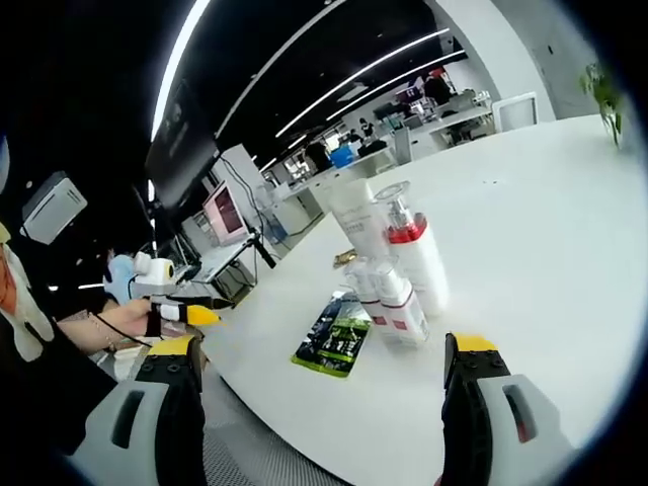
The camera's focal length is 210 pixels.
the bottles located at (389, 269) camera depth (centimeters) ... 17.6
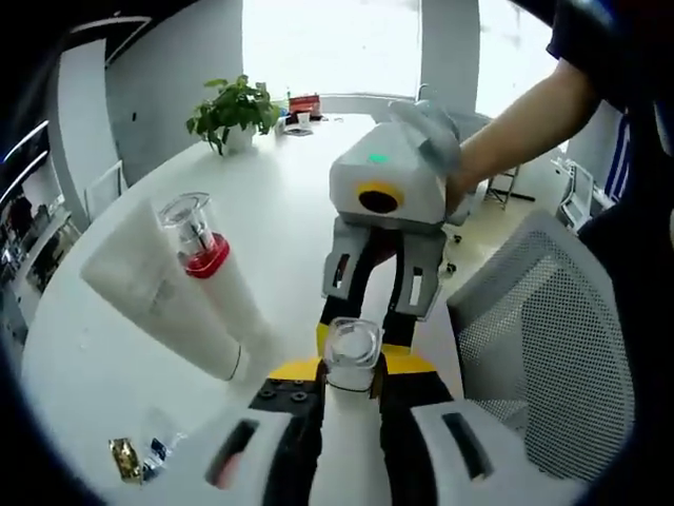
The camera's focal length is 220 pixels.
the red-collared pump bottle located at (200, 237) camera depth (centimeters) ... 13.1
